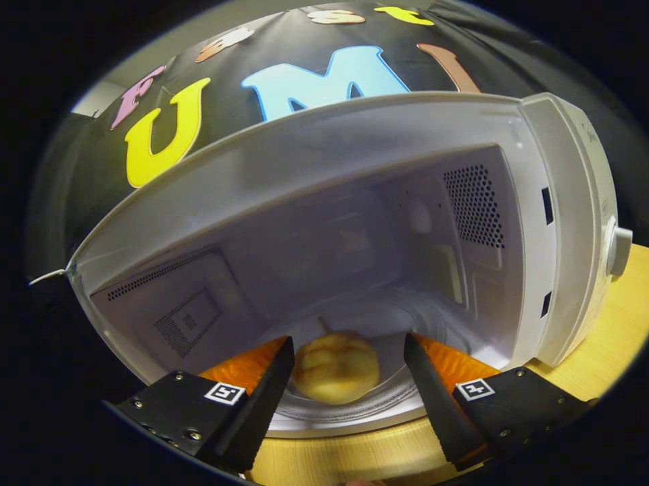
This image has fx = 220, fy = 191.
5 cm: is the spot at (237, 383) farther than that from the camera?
Yes.
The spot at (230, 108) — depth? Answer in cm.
About 36.3 cm.
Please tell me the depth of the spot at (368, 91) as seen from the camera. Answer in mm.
About 336 mm.
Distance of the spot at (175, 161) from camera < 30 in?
Yes.
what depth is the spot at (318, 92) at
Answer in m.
About 0.344 m.
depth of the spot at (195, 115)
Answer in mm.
About 368 mm.
